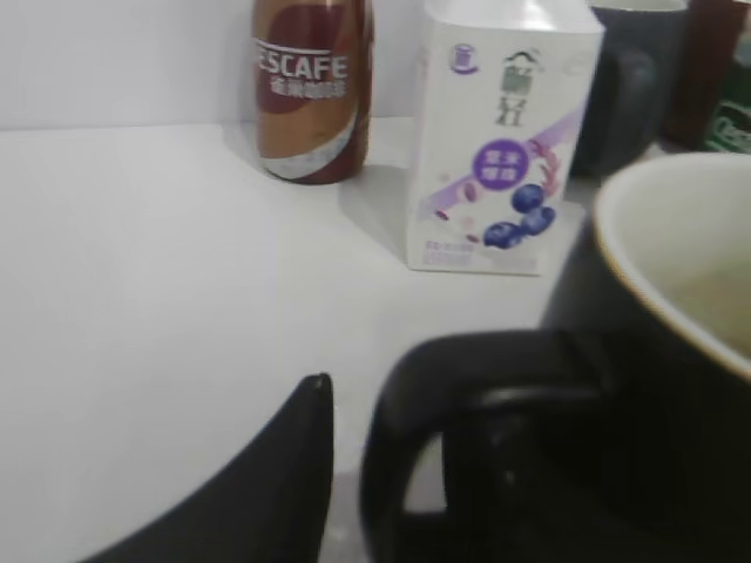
Should the end effector go left or right so it's aligned with the black cup at (642, 43)? Tell me briefly. Right.
How far left/right must the TCP travel to sit in line with the handle at (452, 380)? Tell me briefly. Around 0.008 m right.
What vertical offset, in the gripper frame, lies between the handle at (452, 380) and the gripper's approach axis? Tell me briefly. Move 0.031 m up.
How far must you still advance to be level with the black cup at (642, 43)? Tell me briefly. It's 0.185 m.
